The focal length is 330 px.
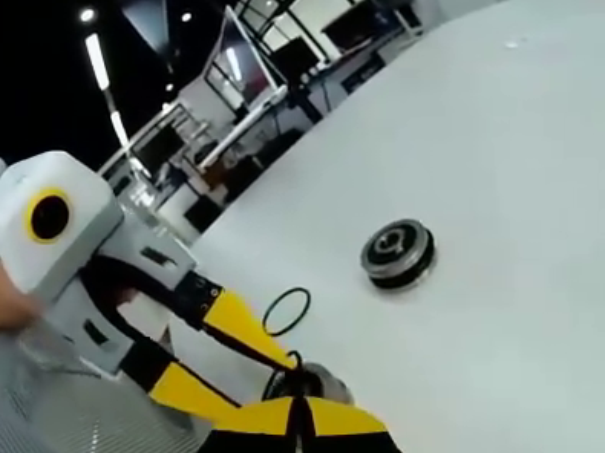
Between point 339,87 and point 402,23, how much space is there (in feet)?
2.520

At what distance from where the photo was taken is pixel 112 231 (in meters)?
0.159

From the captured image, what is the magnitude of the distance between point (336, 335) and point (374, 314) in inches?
1.00

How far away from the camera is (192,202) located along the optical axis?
332.6 cm

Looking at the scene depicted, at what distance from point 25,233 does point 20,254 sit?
0.41 inches

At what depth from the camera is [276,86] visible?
2.085ft

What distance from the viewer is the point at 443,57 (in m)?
0.478

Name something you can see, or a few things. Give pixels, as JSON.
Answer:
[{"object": "thin rubber ring", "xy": [285, 308]}]

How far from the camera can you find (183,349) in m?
0.291

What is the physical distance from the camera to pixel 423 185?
23.2cm

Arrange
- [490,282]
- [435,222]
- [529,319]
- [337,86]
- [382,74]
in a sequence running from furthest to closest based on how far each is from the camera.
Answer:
1. [337,86]
2. [382,74]
3. [435,222]
4. [490,282]
5. [529,319]

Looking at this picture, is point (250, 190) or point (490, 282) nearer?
point (490, 282)

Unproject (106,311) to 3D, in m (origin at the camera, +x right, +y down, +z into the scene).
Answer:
(-0.103, 0.044, 0.144)

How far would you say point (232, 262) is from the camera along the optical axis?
0.376 meters

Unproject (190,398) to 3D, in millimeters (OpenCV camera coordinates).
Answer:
(-49, 75, 122)

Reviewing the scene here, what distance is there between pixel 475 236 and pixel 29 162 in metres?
0.237

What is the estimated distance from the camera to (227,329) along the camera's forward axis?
0.141 m

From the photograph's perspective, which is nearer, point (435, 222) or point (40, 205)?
point (40, 205)
